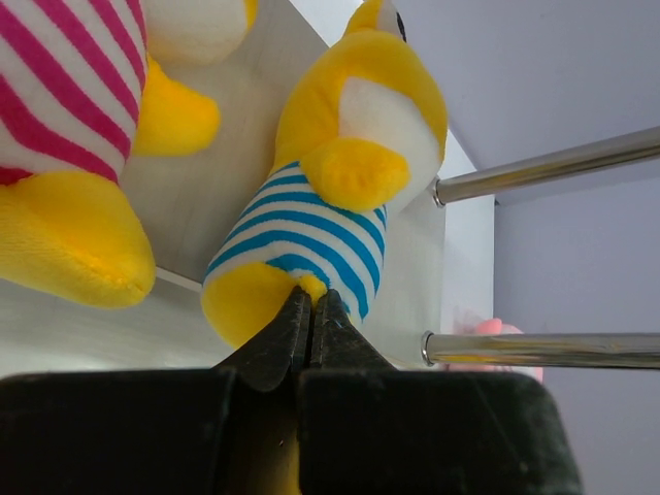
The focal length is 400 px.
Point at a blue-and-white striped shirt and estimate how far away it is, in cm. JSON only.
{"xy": [290, 231], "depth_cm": 15.1}
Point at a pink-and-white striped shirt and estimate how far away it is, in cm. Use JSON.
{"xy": [72, 54], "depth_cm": 9.1}
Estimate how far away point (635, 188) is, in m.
0.693
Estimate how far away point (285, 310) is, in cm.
11.9
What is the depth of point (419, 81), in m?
0.183
